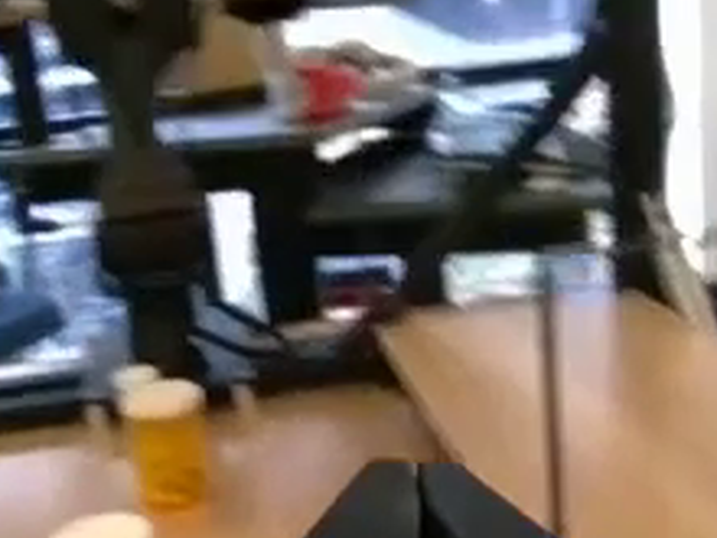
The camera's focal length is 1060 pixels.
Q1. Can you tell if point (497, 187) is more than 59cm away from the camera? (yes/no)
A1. Yes

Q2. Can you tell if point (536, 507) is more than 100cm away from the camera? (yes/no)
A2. No

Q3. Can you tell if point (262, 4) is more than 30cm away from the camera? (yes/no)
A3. Yes

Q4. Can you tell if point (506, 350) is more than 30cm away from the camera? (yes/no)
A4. Yes

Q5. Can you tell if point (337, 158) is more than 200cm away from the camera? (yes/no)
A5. No

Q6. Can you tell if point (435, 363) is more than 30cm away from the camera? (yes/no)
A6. Yes

